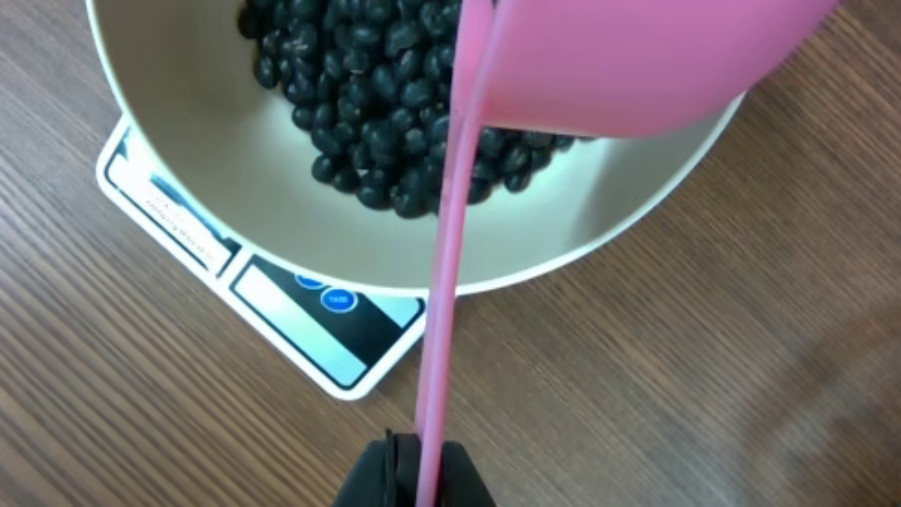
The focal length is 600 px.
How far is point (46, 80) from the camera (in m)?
0.269
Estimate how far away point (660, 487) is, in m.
0.255
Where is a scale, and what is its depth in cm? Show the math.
Pixel: (343, 332)
Opposite edges: (96, 175), (398, 360)
Size in pixels = sqrt((398 - 96)^2 + (360 - 175)^2) = 354 px
True size: about 15.1 cm
Depth = focal length * true size / size in pixels = 600 * 15.1 / 354 = 25.6 cm
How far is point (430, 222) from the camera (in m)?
0.194
